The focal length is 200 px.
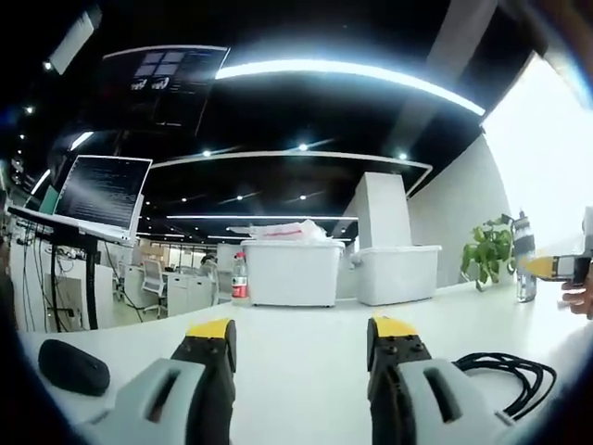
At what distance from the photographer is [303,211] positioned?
5.208 metres

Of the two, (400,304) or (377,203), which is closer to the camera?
(400,304)

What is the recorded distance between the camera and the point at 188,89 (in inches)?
15.94

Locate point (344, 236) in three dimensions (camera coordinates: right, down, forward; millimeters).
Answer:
(1227, 326, 5722)

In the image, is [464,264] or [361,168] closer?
[464,264]

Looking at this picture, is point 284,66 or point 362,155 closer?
point 284,66

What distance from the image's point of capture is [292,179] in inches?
149.75

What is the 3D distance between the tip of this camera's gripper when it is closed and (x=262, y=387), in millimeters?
134

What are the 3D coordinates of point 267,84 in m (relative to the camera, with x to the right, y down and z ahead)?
(-0.421, -1.664, 1.841)

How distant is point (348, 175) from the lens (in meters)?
3.613

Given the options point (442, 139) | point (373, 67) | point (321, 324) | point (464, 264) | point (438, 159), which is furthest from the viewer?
point (438, 159)

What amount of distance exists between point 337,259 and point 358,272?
0.143 metres

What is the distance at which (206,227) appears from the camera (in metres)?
5.214

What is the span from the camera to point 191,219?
515.1cm

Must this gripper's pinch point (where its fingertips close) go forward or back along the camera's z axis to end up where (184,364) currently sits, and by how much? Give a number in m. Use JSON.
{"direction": "back", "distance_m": 0.075}

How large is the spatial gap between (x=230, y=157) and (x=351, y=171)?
2193 mm

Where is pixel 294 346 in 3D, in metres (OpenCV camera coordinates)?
(-0.016, 0.213, 0.299)

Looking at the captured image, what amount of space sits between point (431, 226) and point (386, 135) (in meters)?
1.974

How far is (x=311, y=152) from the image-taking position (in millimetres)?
2855

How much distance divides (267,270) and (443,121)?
292.2cm

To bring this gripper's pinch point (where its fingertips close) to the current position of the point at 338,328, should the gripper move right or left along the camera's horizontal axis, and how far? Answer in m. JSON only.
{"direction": "right", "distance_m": 0.088}

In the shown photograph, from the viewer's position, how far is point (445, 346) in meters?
0.199

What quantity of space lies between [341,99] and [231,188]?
119.32 inches

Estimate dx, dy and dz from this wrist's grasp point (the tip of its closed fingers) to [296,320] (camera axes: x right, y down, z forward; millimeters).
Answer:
(-15, 220, 390)

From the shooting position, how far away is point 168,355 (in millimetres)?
176

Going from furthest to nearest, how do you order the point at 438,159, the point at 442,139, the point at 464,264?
the point at 438,159 > the point at 442,139 > the point at 464,264

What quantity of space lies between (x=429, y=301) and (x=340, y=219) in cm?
473.2
